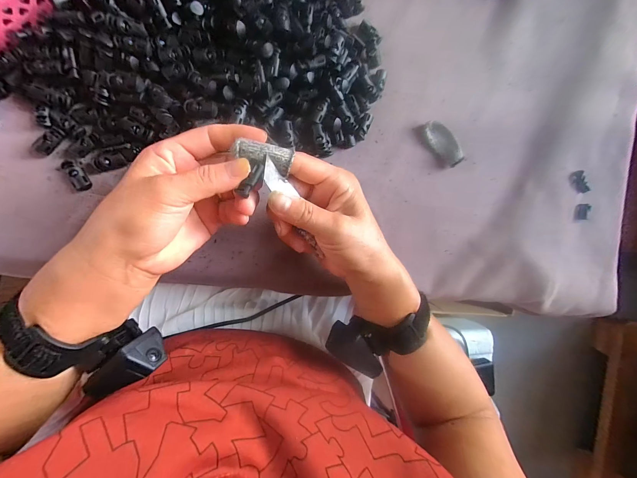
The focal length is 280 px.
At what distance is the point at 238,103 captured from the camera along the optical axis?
0.255 meters

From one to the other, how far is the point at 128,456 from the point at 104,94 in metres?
0.275

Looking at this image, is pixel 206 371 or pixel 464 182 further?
pixel 464 182

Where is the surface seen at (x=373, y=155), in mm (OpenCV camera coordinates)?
(60, -92, 307)

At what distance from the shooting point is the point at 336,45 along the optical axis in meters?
0.270

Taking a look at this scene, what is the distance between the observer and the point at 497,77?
12.92 inches

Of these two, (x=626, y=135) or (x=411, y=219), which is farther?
(x=626, y=135)

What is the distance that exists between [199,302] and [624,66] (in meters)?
0.596

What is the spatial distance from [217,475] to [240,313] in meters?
0.186

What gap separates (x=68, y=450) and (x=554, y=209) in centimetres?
47.1

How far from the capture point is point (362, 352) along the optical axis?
272 mm

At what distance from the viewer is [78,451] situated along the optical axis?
0.147 metres

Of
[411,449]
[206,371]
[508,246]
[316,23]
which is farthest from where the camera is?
[508,246]

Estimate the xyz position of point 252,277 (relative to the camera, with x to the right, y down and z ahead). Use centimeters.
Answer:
(-6.7, 3.9, 28.4)

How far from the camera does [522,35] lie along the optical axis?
1.076ft

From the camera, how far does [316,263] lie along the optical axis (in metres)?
0.290

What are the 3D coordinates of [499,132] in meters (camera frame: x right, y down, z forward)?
(0.212, -0.124, 0.328)

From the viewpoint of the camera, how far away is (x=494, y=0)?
1.068ft

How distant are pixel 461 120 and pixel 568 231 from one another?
183mm

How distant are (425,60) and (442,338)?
30.2 cm

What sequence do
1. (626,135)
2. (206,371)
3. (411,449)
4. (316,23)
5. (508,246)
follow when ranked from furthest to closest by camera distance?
(626,135) → (508,246) → (316,23) → (206,371) → (411,449)

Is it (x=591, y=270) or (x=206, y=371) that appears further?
(x=591, y=270)

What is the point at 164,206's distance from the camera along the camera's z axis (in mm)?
178
